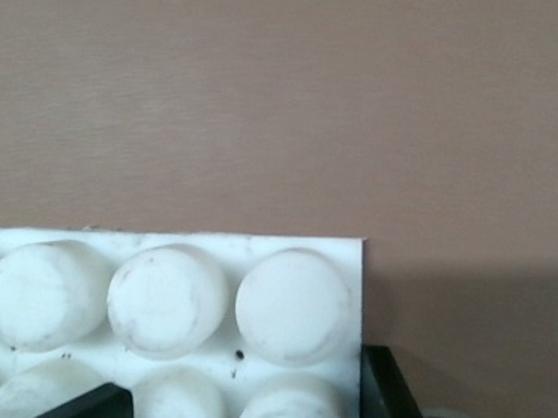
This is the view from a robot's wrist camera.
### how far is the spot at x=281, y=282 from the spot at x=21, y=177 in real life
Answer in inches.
Straight line: 3.7 in.

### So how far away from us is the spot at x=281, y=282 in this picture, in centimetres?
Roughly 13.5 cm from the viewpoint.

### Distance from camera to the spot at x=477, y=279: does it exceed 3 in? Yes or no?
yes

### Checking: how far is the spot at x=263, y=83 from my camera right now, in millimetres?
Maybe 168 mm.

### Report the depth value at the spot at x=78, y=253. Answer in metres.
I'd say 0.153 m.

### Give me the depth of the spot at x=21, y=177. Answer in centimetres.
About 17.8 cm from the camera.

